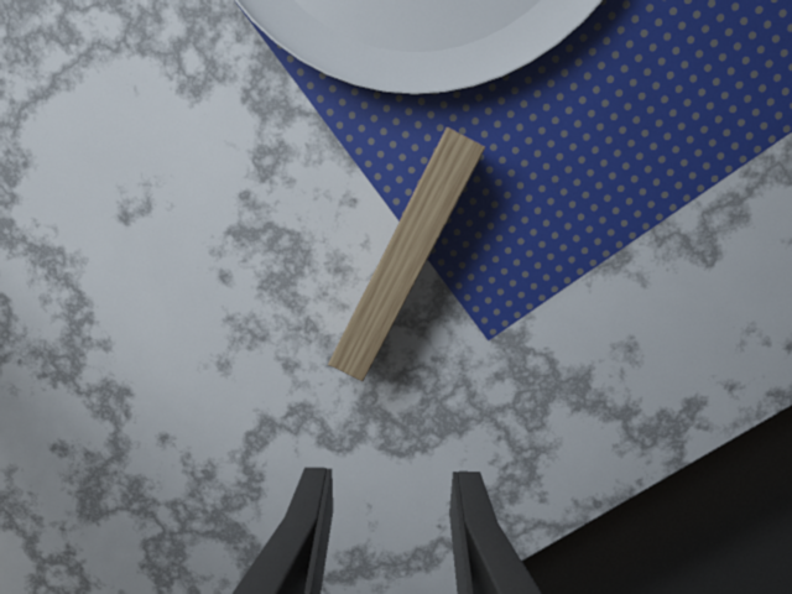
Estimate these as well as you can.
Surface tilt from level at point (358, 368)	0 degrees
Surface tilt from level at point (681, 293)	0 degrees
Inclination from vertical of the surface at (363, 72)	62 degrees
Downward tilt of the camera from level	77 degrees
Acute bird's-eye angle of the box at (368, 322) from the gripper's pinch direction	65 degrees
